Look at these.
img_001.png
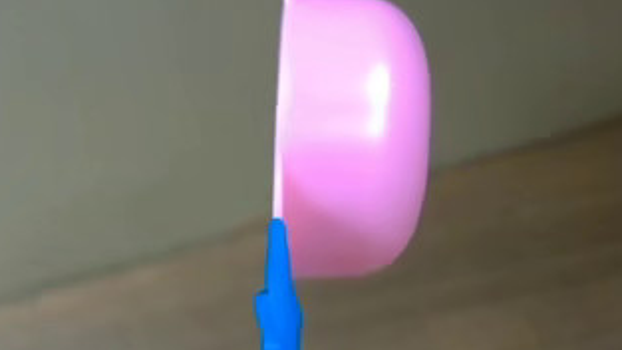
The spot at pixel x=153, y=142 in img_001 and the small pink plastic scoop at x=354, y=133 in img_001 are 0.348 m apart.
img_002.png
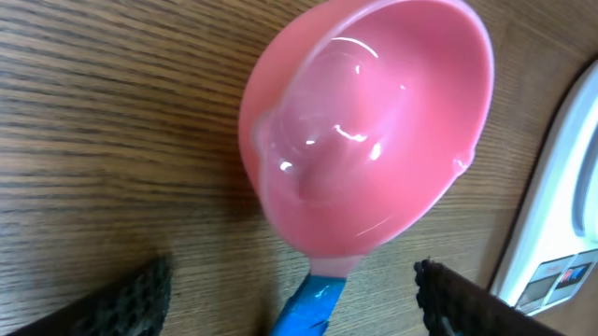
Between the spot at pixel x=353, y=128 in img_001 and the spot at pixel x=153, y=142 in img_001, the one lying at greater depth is the spot at pixel x=153, y=142 in img_001.
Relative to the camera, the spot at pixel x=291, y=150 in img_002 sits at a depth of 0.099 m.
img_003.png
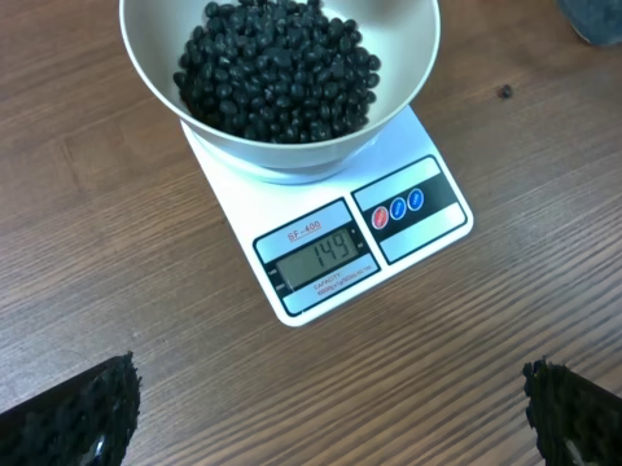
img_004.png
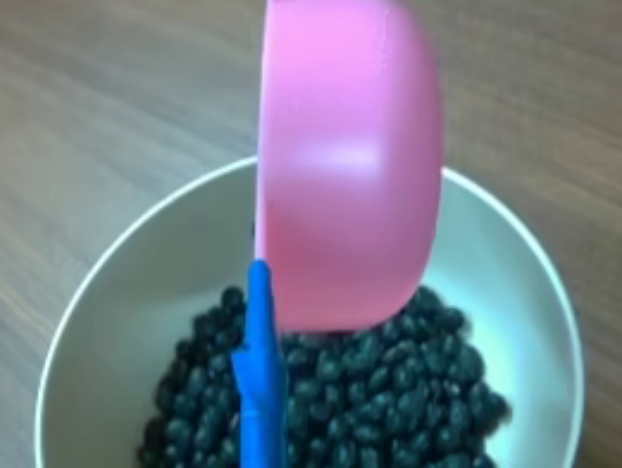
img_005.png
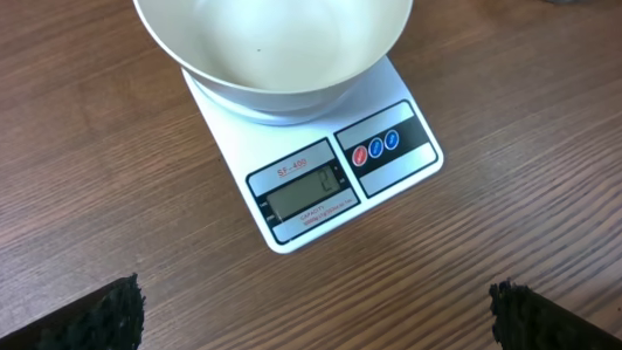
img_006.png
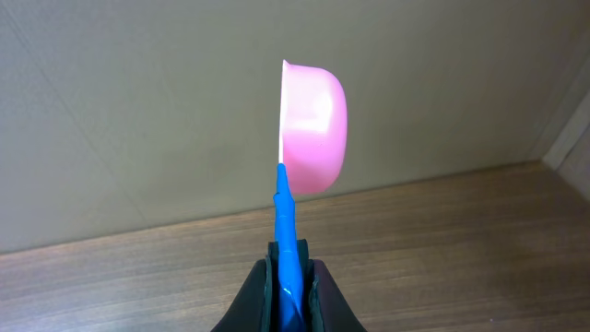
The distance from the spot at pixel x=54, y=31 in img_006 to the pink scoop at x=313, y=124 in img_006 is 0.357 m.
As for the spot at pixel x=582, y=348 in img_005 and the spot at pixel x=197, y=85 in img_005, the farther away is the spot at pixel x=197, y=85 in img_005.
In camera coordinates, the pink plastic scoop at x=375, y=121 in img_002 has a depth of 0.106 m.
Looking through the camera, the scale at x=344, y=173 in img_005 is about 0.280 m away.
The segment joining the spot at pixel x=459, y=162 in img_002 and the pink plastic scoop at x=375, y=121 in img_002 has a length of 0.030 m.
